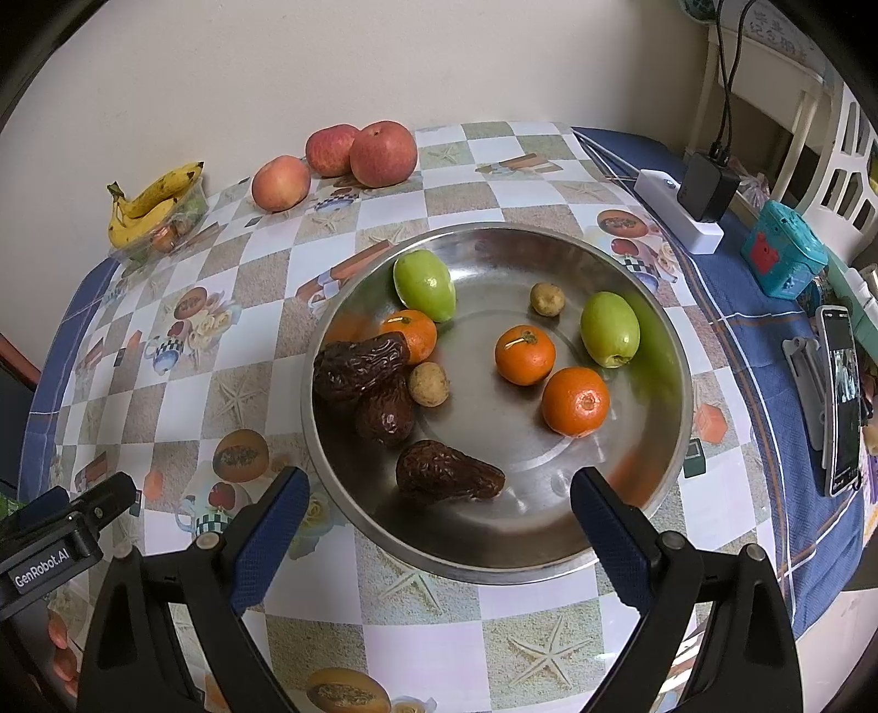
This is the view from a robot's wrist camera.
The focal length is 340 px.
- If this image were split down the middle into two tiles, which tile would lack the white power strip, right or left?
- Left
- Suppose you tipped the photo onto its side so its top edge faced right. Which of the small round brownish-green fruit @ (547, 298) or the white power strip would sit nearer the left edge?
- The small round brownish-green fruit
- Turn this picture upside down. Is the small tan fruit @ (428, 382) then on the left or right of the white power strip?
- Right
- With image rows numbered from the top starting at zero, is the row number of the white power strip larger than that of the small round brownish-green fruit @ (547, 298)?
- No
